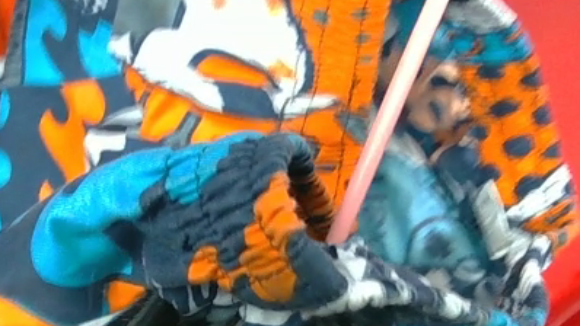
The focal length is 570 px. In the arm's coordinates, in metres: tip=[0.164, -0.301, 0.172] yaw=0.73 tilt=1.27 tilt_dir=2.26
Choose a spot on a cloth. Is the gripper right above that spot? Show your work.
Cloth: pixel (252, 76)
Where the gripper would land: (242, 299)
Gap right in the picture ≈ 0.002 m
Gap up in the picture ≈ 0.074 m
Picture right, in the arm's axes = (cos(yaw), sin(yaw)) = (cos(0.73), sin(0.73)) = (0.745, 0.667)
Picture up, in the arm's axes = (-sin(yaw), cos(yaw)) = (-0.667, 0.745)
Move = gap right × picture right + gap up × picture up = 0.002 × (0.745, 0.667) + 0.074 × (-0.667, 0.745) = (-0.048, 0.056) m
Target = tip + move = (0.164, -0.301) + (-0.048, 0.056) = (0.116, -0.245) m
Length of the move = √((-0.048)² + 0.056²) = 0.074 m
Lined up (within 0.02 m)? 0.074 ≥ 0.02, so no
